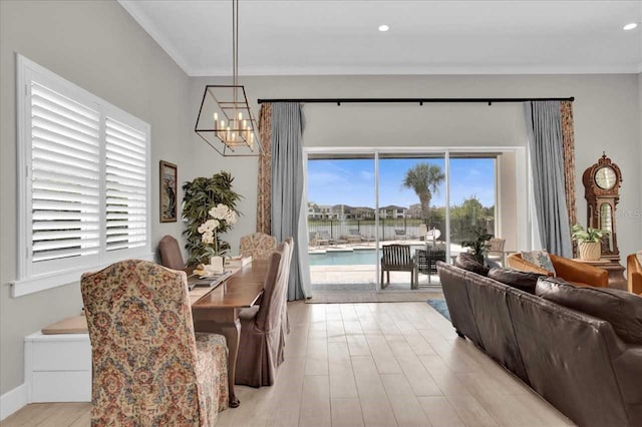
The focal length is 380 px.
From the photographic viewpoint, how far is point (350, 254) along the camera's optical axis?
613 centimetres

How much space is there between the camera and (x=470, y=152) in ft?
19.9

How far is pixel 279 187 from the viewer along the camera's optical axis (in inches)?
225

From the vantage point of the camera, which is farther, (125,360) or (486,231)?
(486,231)

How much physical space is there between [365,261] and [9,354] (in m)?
4.60

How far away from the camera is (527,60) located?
18.2ft

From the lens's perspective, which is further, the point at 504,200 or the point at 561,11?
the point at 504,200

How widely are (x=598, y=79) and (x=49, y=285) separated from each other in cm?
756

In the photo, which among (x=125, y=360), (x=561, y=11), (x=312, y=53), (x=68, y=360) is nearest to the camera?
(x=125, y=360)

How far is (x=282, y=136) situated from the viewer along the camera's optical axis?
5.76 meters

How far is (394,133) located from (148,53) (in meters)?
3.57

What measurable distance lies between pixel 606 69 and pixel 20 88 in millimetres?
7396

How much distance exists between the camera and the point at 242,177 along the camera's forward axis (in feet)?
19.1

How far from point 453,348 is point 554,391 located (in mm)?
1268

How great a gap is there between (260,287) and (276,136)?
341 cm

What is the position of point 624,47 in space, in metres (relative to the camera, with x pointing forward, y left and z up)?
(5.18, -4.19, 2.29)

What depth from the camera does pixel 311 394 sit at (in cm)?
267

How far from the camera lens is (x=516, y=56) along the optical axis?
5414mm

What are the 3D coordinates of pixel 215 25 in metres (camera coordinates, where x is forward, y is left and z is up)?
(4.45, 1.25, 2.23)

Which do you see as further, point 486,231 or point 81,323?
point 486,231

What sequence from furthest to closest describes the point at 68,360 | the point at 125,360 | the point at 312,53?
the point at 312,53
the point at 68,360
the point at 125,360

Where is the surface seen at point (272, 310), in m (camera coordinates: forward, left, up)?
(2.83, 0.37, -0.73)

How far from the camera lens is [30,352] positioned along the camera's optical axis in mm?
2588
